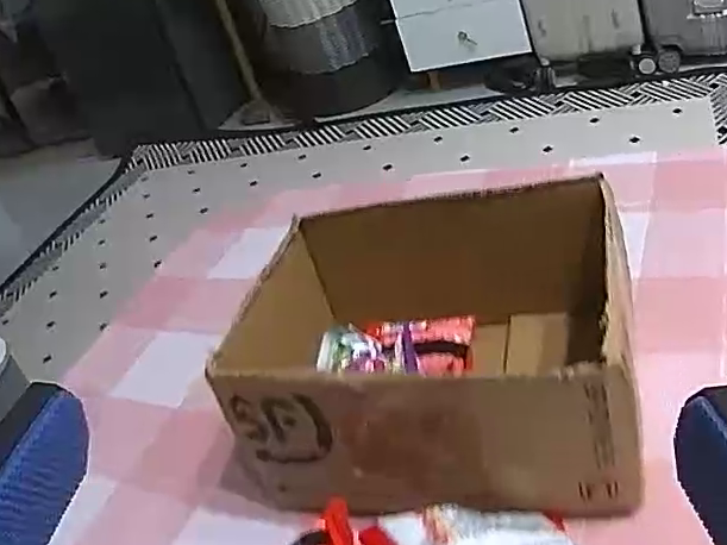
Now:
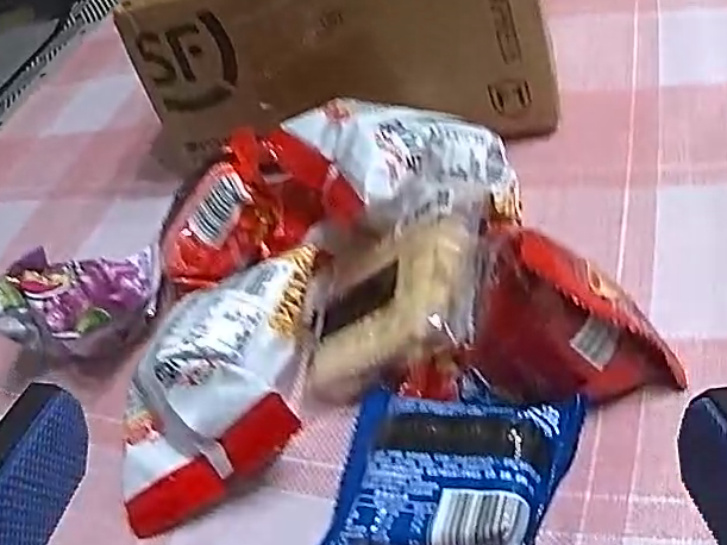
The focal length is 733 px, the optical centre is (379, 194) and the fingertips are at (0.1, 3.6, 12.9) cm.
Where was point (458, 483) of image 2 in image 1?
out of view
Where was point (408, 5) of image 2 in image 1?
[509, 416]
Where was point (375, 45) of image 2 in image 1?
[474, 447]
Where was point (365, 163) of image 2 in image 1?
out of view
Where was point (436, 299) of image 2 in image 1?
out of view
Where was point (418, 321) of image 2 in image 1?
out of view
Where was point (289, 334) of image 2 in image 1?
out of view
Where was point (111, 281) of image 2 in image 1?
out of view
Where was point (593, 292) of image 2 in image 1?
out of view
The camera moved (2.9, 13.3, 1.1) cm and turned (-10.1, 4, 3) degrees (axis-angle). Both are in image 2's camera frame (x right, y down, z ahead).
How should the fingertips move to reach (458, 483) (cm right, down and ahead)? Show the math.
Same point in image 1: out of view, so can't triangulate
Estimated depth ≈ 21.8 cm
Right of the camera ≈ 2.5 cm
Down from the camera ≈ 9.1 cm
From the fingertips = (right, down, depth) - fingertips = (2.5, 9.1, 21.8) - (0.1, 3.6, 12.9) = (2.4, 5.5, 8.9) cm
Between the fingers? no
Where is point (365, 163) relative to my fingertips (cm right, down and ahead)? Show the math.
Same point in image 1: out of view, so can't triangulate
Estimated depth ≈ 28.6 cm
Right of the camera = (x - centre x) × depth / focal length = (365 - 379) × 28.6 / 733 = -0.5 cm
Down from the camera = (y - centre y) × depth / focal length = (163 - 194) × 28.6 / 733 = -1.2 cm
From the fingertips = (right, down, depth) - fingertips = (-0.5, -1.2, 28.6) - (0.1, 3.6, 12.9) = (-0.6, -4.8, 15.7) cm
Between the fingers? no
